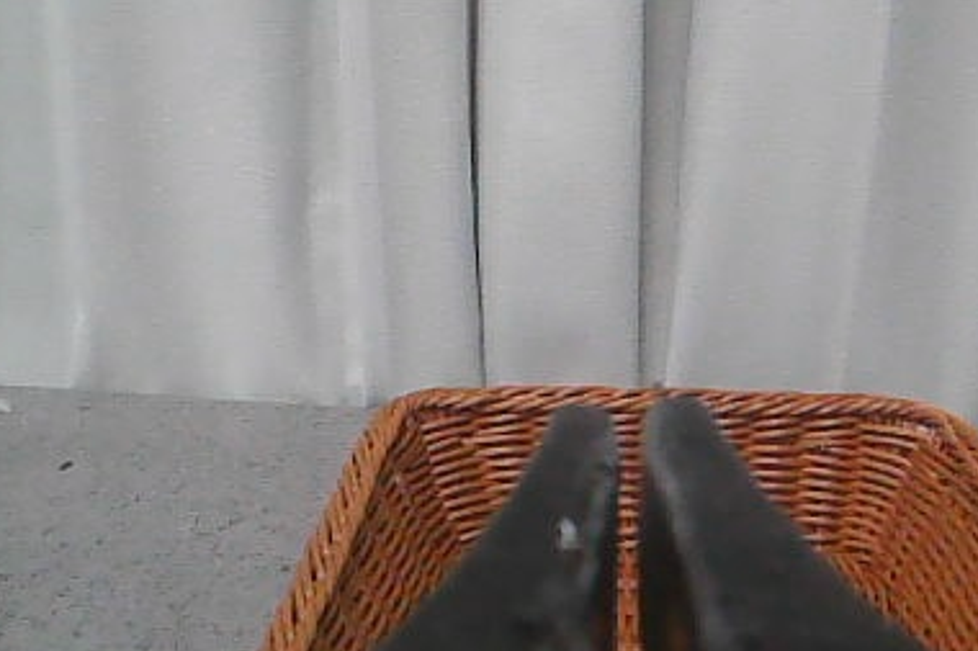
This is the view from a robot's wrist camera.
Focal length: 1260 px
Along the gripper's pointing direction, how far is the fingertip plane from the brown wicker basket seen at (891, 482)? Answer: approximately 347 millimetres
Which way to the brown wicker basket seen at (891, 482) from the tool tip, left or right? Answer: right
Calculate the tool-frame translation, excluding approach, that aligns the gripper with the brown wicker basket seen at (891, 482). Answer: 113 millimetres to the right, then 222 millimetres down
